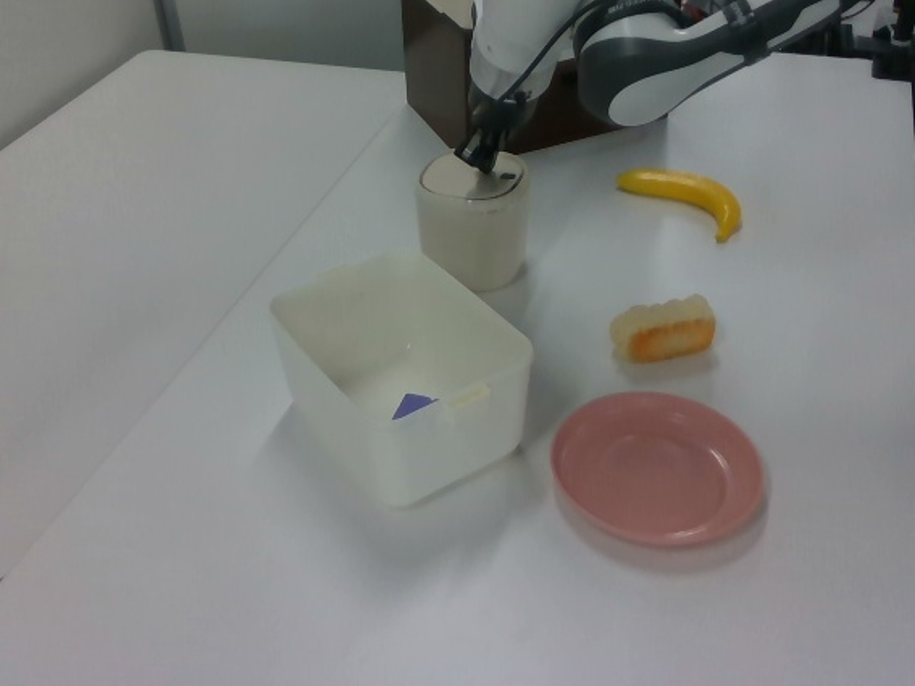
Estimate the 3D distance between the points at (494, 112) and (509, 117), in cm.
1.7
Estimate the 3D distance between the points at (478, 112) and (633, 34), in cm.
22.3
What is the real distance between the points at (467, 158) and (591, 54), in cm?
23.1
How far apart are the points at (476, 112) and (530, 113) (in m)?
0.06
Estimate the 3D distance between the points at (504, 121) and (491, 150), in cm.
8.4
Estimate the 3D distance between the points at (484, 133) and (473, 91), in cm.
5.1
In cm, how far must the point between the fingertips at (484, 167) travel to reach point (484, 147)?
5.1
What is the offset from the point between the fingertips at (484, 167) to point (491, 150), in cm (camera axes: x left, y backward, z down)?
-0.2, 6.4, -1.0
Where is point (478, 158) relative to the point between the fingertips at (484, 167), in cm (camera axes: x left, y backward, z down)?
1.6, 9.8, 0.4
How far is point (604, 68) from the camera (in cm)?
87.4
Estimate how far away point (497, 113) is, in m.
1.04
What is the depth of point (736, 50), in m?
0.86
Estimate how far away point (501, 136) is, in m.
1.09
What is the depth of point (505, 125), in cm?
105.4
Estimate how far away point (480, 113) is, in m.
1.05
